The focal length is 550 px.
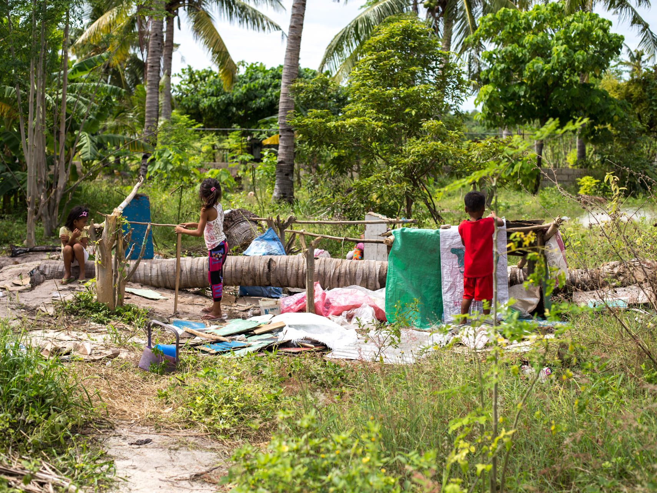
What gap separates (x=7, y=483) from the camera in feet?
7.32

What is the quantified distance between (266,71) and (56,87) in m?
12.3

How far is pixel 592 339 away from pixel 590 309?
0.87 metres

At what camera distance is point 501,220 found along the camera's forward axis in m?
4.01

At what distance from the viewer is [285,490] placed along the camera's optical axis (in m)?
2.11

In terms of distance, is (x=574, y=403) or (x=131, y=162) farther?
(x=131, y=162)

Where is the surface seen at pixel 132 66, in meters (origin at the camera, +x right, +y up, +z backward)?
(-8.02, 7.36, -22.35)

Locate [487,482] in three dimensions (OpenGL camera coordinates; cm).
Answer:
(68, -101, -234)

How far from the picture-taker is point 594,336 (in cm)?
373

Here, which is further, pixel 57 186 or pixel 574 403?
pixel 57 186

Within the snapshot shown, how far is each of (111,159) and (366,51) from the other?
6275 mm

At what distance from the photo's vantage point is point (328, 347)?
14.6ft

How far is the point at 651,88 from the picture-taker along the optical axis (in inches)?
637

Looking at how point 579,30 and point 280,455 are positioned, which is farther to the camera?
point 579,30

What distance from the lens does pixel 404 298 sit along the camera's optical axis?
510 cm

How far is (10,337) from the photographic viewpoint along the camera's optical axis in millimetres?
3358

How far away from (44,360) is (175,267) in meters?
3.25

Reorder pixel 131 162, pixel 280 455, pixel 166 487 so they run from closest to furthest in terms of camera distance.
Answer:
pixel 280 455 < pixel 166 487 < pixel 131 162

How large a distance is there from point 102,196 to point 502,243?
10.1 metres

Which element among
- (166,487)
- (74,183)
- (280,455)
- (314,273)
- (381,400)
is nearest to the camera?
(280,455)

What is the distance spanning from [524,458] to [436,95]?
808 centimetres

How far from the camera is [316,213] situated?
33.3ft

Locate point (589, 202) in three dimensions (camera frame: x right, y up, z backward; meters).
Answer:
(1.92, 0.32, -4.03)
